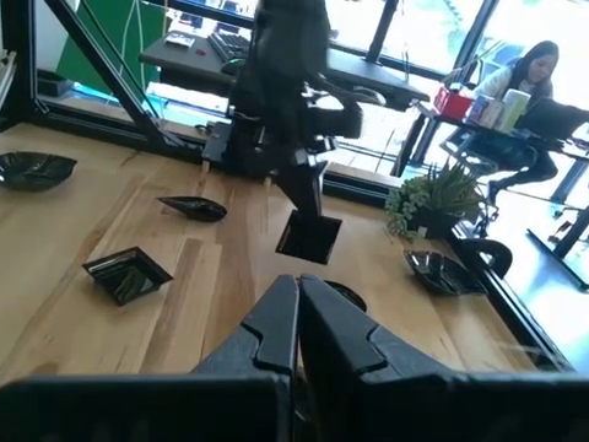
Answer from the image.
1. what is distance of the point at x=493, y=39 to the camera
Round it. Use a full sentence.
The range from the camera to the point at x=493, y=39 is 3.22m.
2. what is distance of the point at x=534, y=237 to the camera
Round it. Use a full sentence.
The range from the camera to the point at x=534, y=237 is 3.48m.
3. what is distance of the point at x=217, y=57 to the camera
Round it. Use a full sentence.
The range from the camera to the point at x=217, y=57 is 1.18m.
4. what is distance of the point at x=513, y=314 to the camera
Round it. Use a full sentence.
The range from the camera to the point at x=513, y=314 is 0.52m.
